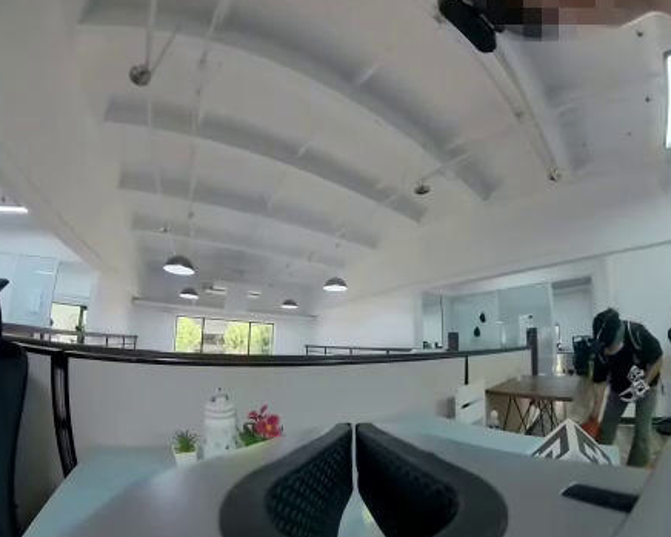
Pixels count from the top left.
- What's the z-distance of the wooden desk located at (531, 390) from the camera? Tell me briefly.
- Somewhere near 1.18 metres.
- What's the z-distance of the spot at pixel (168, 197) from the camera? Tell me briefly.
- Somewhere near 3.65 metres.
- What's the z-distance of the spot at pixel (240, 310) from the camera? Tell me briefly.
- Somewhere near 5.41 metres.
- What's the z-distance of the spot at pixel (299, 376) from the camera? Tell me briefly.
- Somewhere near 0.70 metres.
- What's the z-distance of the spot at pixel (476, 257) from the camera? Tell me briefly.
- Somewhere near 3.79 metres.
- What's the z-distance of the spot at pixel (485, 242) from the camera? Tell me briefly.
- Somewhere near 3.70 metres.
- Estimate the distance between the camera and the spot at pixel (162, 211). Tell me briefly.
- I'd estimate 4.00 metres.
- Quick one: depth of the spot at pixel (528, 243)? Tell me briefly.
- It's 3.06 metres away.
